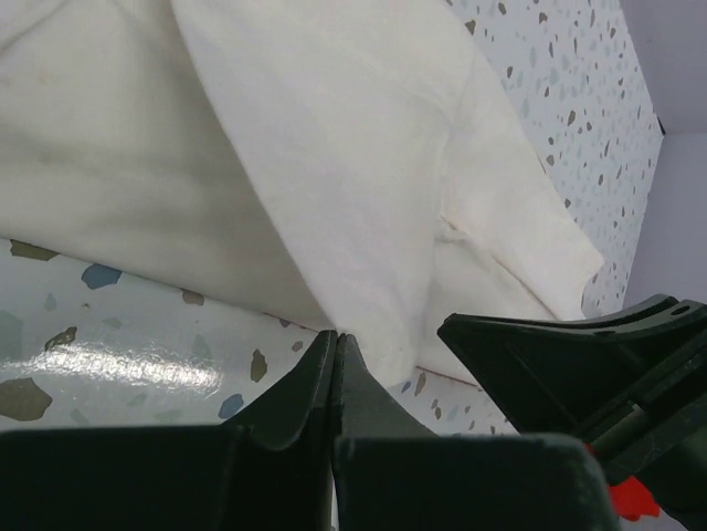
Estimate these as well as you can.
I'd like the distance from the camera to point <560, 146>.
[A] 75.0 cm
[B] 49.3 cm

[B] 49.3 cm

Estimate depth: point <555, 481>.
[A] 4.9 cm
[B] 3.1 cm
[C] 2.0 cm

[B] 3.1 cm

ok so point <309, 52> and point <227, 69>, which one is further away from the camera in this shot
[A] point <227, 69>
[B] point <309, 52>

[B] point <309, 52>

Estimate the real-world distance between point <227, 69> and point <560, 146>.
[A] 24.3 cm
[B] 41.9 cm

[B] 41.9 cm

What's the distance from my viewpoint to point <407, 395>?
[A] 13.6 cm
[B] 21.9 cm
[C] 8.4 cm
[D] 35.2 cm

[D] 35.2 cm

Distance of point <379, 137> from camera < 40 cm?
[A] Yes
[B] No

[A] Yes

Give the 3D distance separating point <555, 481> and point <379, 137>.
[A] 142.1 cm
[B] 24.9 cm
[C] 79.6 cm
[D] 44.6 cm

[B] 24.9 cm

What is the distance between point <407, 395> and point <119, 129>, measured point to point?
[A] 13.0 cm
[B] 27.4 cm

[B] 27.4 cm

